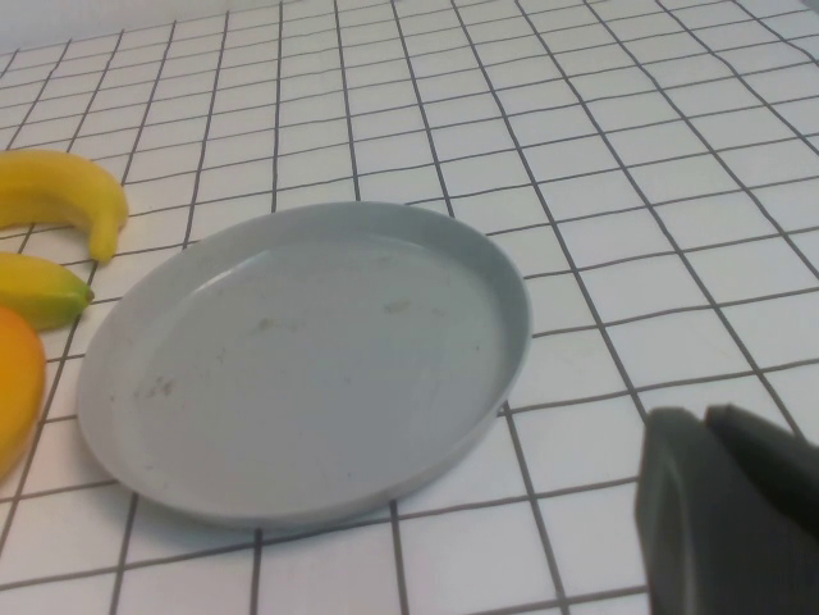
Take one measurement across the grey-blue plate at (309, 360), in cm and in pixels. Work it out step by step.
Real size ≈ 18.8 cm
Edges: (91, 452), (522, 279)
Size in pixels = sqrt((522 - 91)^2 + (452 - 279)^2) = 464 px
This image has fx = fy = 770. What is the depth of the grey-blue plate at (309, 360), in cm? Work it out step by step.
Distance = focal length * real size / size in pixels = 770 * 18.8 / 464 = 31.2 cm
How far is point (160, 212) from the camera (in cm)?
45.6
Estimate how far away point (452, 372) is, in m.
0.321
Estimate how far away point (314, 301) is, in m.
0.370
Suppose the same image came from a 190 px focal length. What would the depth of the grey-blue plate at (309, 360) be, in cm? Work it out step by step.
Distance = focal length * real size / size in pixels = 190 * 18.8 / 464 = 7.7 cm
